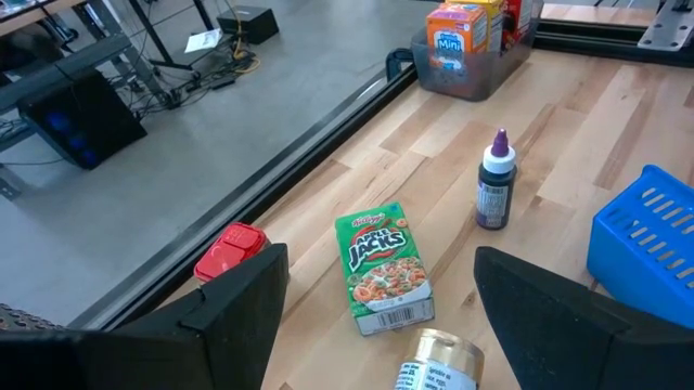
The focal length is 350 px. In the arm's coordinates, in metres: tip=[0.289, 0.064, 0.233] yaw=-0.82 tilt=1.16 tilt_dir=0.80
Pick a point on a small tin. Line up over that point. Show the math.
Small tin: pixel (440, 363)
Where the gripper would land: below the picture
Offset right in the picture ~ 0.030 m
Offset up in the picture ~ 0.032 m
Picture right, in the arm's axes = (cos(yaw), sin(yaw)) = (cos(-0.82), sin(-0.82)) = (0.682, -0.731)
Picture up, in the arm's axes = (-sin(yaw), cos(yaw)) = (0.731, 0.682)
Move = offset right * picture right + offset up * picture up = 0.030 * (0.682, -0.731) + 0.032 * (0.731, 0.682) = (0.044, 0.000) m
New position = tip + move = (0.289, 0.064) + (0.044, 0.000) = (0.333, 0.064) m
Length of the move = sqrt(0.044**2 + 0.000**2) = 0.044 m
Lined up before the move (within 0.02 m)? 0.044 >= 0.02, so no
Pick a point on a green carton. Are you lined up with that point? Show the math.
Green carton: pixel (382, 234)
Where the gripper would land: below the picture
Offset right in the picture ~ -0.003 m
Offset up in the picture ~ 0.167 m
Picture right, in the arm's axes = (cos(yaw), sin(yaw)) = (cos(-0.82), sin(-0.82)) = (0.682, -0.731)
Picture up, in the arm's axes = (-sin(yaw), cos(yaw)) = (0.731, 0.682)
Move = offset right * picture right + offset up * picture up = -0.003 * (0.682, -0.731) + 0.167 * (0.731, 0.682) = (0.120, 0.116) m
New position = tip + move = (0.289, 0.064) + (0.120, 0.116) = (0.409, 0.180) m
Length of the move = sqrt(0.120**2 + 0.116**2) = 0.167 m
Lined up (within 0.02 m)? 0.167 >= 0.02, so no
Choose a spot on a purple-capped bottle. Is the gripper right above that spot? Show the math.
Purple-capped bottle: pixel (496, 190)
Where the gripper would land: below the picture
Offset right in the picture ~ 0.109 m
Offset up in the picture ~ 0.181 m
Picture right, in the arm's axes = (cos(yaw), sin(yaw)) = (cos(-0.82), sin(-0.82)) = (0.682, -0.731)
Picture up, in the arm's axes = (-sin(yaw), cos(yaw)) = (0.731, 0.682)
Move = offset right * picture right + offset up * picture up = 0.109 * (0.682, -0.731) + 0.181 * (0.731, 0.682) = (0.207, 0.044) m
New position = tip + move = (0.289, 0.064) + (0.207, 0.044) = (0.496, 0.108) m
Length of the move = sqrt(0.207**2 + 0.044**2) = 0.212 m
Lined up (within 0.02 m)? 0.212 >= 0.02, so no
